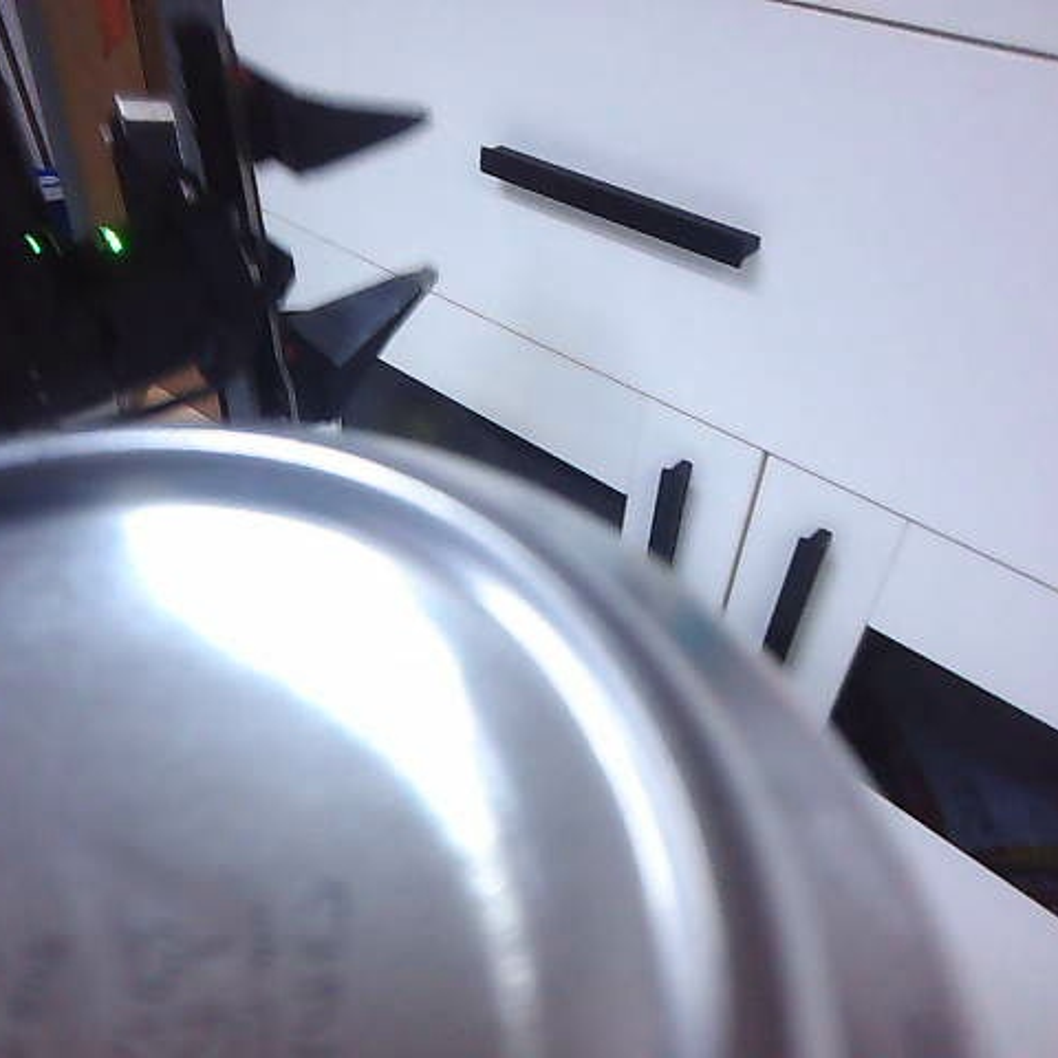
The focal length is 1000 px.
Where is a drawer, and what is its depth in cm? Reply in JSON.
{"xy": [799, 505], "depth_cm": 48.3}
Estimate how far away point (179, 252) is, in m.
0.365
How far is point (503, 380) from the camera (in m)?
0.598
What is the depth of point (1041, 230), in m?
0.348
